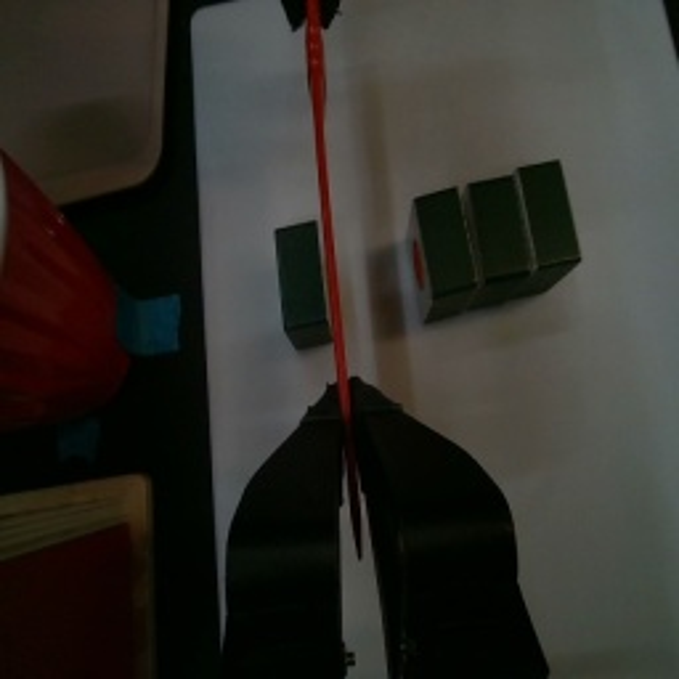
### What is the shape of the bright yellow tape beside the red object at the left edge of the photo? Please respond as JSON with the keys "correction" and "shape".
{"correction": "The tape is blue, not yellow.", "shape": "roughly rectangular"}

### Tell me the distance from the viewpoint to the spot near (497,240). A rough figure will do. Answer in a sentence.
The range from the camera to the spot near (497,240) is 15 centimeters.

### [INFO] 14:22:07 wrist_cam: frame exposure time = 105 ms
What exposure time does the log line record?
105 ms

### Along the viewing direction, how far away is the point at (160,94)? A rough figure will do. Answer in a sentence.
Measured from the camera, the point at (160,94) is 21 centimeters away.

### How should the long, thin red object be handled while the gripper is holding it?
Keep a steady grip and avoid bending it.

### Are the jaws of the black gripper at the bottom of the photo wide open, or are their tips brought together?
Tips brought together

